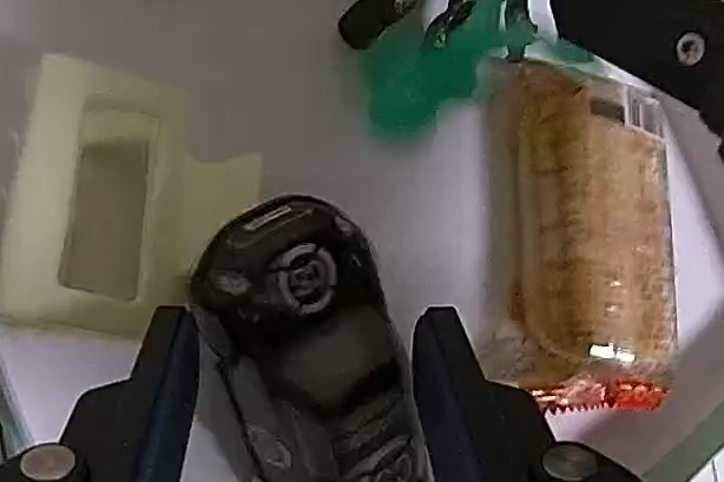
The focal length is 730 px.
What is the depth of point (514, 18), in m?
0.19
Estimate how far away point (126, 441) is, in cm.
8.2
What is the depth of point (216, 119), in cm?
17.1
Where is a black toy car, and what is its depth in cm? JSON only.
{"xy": [315, 371], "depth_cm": 11.3}
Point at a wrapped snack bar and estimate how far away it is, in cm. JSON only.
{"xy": [592, 230], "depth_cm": 17.1}
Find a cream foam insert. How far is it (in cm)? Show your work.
Position in the image: (91, 206)
Edges: (102, 332), (157, 84)
Size in pixels = √((157 − 102)² + (332 − 84)²) = 254 px
Actual size ≈ 4.8 cm
Distance from the camera = focal length × actual size / size in pixels = 730 × 4.8 / 254 = 13.8 cm
